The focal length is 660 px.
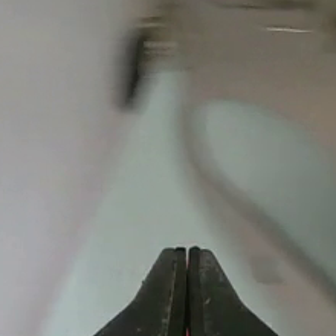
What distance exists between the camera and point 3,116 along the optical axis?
0.813 ft

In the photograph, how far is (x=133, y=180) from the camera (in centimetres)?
25.5

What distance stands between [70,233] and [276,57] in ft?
0.658

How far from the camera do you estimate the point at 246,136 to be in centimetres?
17.8

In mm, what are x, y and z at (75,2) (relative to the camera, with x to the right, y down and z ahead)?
(-29, -52, 210)

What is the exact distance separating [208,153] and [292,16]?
5.9cm

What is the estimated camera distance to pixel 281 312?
0.561 ft

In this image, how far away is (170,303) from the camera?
0.352ft

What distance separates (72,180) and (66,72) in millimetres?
77

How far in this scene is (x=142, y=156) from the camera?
244mm

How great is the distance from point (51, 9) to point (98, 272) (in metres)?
0.139

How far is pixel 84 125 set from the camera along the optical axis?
271 mm

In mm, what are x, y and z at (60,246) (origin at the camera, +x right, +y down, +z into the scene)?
(-57, 42, 349)

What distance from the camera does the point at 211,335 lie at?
0.093 m

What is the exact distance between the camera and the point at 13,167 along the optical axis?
0.278 m

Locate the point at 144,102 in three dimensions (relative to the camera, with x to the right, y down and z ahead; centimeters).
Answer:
(-0.8, -2.3, 23.8)
